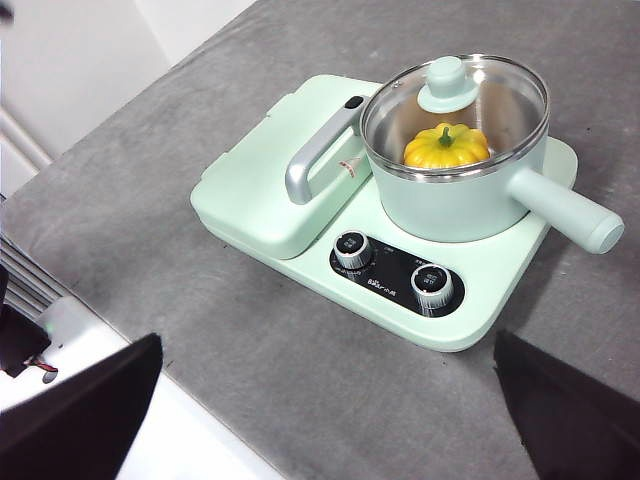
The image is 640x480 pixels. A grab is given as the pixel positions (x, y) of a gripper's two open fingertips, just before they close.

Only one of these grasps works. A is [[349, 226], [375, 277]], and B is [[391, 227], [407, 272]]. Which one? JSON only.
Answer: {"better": "A", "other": "misses"}

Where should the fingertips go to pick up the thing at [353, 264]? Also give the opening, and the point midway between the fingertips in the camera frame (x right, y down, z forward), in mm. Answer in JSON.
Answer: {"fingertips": [[328, 238], [388, 264]], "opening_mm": 72, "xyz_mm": [28, 12, 430]}

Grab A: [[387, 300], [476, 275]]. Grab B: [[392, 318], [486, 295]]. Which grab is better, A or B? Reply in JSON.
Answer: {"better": "A", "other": "slips"}

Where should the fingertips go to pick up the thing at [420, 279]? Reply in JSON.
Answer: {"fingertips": [[400, 294], [465, 284]]}

